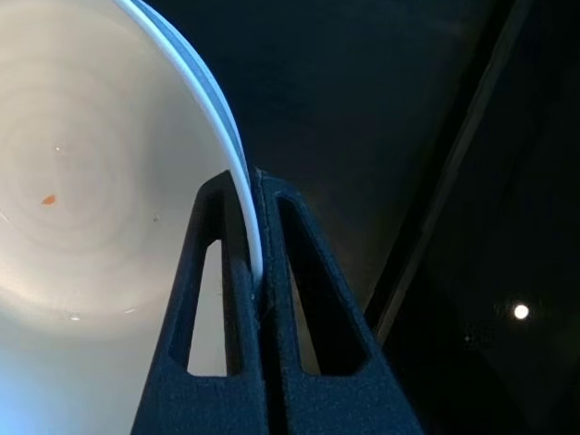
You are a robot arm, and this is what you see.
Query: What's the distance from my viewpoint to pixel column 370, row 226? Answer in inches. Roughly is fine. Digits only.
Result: 8
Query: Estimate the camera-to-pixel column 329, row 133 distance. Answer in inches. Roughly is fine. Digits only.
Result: 7
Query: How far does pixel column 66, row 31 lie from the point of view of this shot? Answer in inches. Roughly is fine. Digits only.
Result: 6
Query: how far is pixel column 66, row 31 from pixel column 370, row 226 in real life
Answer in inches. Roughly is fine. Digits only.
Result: 4
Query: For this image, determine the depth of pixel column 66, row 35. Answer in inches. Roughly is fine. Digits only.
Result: 6
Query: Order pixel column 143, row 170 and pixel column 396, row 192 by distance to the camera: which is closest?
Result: pixel column 143, row 170
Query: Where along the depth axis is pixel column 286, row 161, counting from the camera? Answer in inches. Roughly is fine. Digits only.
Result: 8
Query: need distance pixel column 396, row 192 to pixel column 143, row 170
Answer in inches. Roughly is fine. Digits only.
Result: 3
